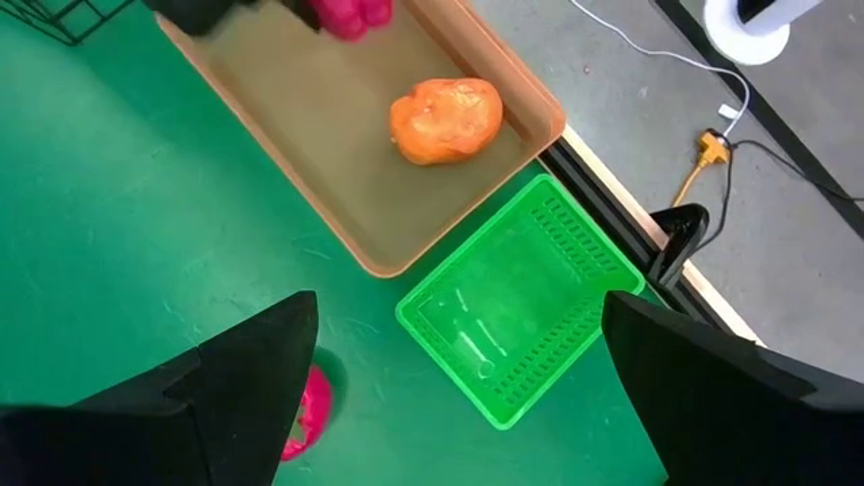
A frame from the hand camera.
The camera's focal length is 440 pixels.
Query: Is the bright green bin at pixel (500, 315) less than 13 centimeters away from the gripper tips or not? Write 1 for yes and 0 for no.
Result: 0
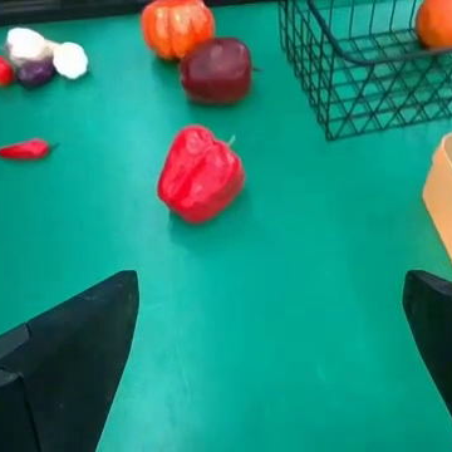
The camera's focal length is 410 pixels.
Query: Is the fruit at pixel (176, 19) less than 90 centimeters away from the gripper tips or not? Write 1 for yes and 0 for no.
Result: 1
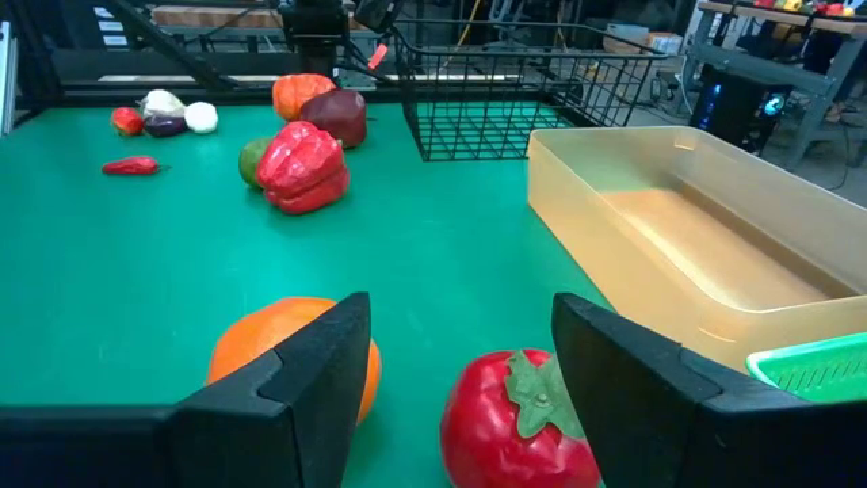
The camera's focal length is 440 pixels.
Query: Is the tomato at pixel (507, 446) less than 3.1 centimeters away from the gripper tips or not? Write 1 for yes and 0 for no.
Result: 0
